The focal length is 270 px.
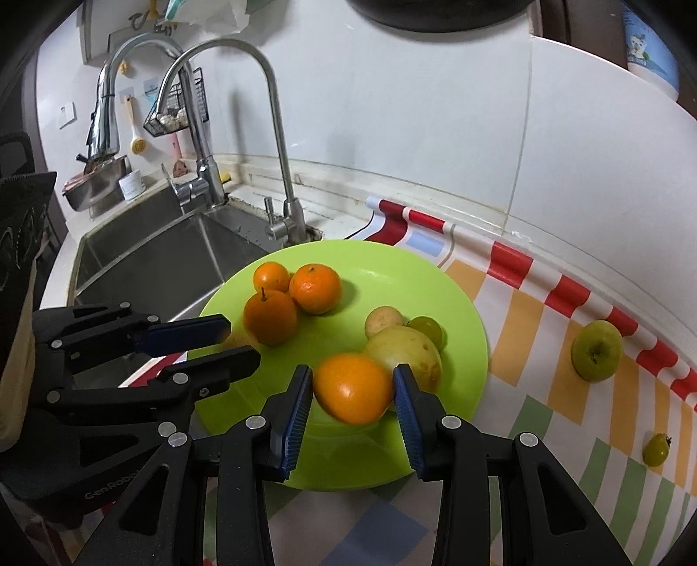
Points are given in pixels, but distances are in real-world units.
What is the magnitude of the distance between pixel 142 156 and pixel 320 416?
1.04 metres

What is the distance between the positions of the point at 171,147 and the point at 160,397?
41.46 inches

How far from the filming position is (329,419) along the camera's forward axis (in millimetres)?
152

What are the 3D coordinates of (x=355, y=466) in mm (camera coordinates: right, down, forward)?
(1, 87, 120)

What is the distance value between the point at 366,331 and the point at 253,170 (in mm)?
438

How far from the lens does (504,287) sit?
23.5cm

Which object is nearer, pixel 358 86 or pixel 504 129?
pixel 504 129

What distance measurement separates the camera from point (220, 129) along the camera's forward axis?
47.5 centimetres

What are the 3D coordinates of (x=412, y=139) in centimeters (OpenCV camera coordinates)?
(6.3, -17.0, 24.3)

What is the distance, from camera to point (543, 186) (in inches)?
7.05

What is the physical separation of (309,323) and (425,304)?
9.3 cm

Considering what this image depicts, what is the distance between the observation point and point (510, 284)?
0.24 meters

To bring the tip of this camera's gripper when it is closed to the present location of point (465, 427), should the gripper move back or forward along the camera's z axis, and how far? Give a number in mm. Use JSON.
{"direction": "back", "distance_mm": 58}

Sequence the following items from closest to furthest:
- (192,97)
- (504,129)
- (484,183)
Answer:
1. (504,129)
2. (484,183)
3. (192,97)

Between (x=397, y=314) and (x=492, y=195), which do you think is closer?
(x=397, y=314)

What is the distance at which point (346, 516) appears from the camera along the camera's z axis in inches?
4.40

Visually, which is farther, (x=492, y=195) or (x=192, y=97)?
(x=192, y=97)

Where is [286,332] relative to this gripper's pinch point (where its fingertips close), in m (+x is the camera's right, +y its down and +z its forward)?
(-0.046, -0.013, 0.052)

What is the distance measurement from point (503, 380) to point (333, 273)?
0.496 feet

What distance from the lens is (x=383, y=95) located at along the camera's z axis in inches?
8.95

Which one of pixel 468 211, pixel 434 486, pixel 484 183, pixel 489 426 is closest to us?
pixel 434 486

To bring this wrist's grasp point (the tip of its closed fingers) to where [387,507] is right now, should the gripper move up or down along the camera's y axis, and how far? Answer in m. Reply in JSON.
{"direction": "down", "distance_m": 0.078}

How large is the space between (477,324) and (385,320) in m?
0.07

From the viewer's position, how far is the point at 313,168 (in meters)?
0.37

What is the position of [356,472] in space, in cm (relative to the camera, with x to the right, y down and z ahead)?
(0.2, 8.8, 11.7)

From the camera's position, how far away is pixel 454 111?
0.19 m

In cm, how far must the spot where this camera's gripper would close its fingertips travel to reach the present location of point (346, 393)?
2.6
